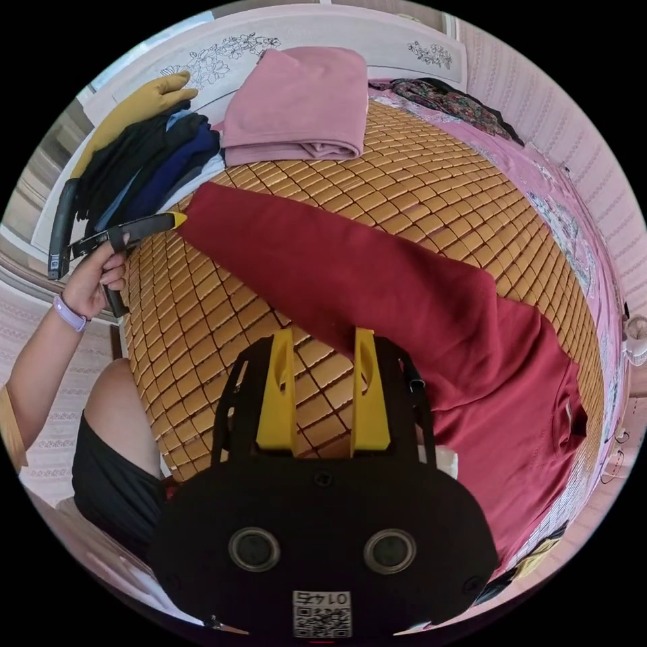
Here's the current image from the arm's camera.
What's the distance from my viewpoint to the spot at (288, 216)?
a) 0.376 metres b) 0.534 metres c) 0.186 metres d) 0.264 metres
Answer:
c
Which is at less depth: the spot at (180, 340) or the spot at (332, 168)?
a) the spot at (332, 168) b) the spot at (180, 340)
Answer:
b
Of the spot at (206, 211) and the spot at (292, 308), which has the smaller depth?
a) the spot at (206, 211) b) the spot at (292, 308)
Answer:
b
Quick one: depth of the spot at (319, 176)?
a) 0.048 metres b) 0.022 metres c) 0.219 metres d) 0.102 metres
Answer:
c
what is distance of the spot at (312, 356) to the camera
a) 0.516 metres b) 0.165 metres c) 0.911 metres d) 0.292 metres
Answer:
b
what's the real distance the spot at (312, 356) to the spot at (292, 308)
a) 0.097 metres b) 0.047 metres c) 0.198 metres d) 0.023 metres
Answer:
b
